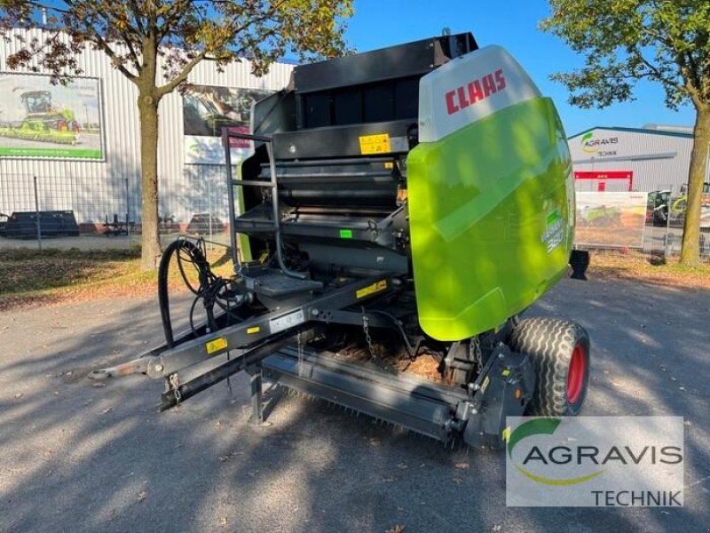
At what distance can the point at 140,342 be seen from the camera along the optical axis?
20.6ft

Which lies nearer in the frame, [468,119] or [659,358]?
[468,119]

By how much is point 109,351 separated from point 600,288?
26.2 feet

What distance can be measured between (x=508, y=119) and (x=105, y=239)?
16.8m

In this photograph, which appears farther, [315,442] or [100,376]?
[315,442]

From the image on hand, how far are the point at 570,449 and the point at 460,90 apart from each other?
2.41 metres

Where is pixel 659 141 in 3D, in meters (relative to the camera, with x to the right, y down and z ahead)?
(18.39, -7.52, 33.75)

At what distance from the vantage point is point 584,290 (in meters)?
9.58

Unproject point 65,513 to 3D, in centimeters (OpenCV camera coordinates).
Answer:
(-154, 132, 298)

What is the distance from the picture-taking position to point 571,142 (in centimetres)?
3766

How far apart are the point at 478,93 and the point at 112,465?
3.18 m

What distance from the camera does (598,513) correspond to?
300cm

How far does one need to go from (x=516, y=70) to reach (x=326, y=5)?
22.6ft

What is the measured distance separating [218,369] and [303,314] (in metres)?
0.59

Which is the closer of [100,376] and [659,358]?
[100,376]

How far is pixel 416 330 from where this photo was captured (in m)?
3.88

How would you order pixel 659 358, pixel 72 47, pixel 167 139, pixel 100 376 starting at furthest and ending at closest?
pixel 167 139 > pixel 72 47 > pixel 659 358 > pixel 100 376

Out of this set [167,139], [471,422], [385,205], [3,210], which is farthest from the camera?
[167,139]

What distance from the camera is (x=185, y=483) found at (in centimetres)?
328

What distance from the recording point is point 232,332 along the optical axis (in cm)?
308

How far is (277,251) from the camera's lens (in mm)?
4043

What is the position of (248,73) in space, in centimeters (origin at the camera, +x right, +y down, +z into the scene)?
(-442, -798, 2312)

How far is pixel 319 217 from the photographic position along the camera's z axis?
4.16 meters
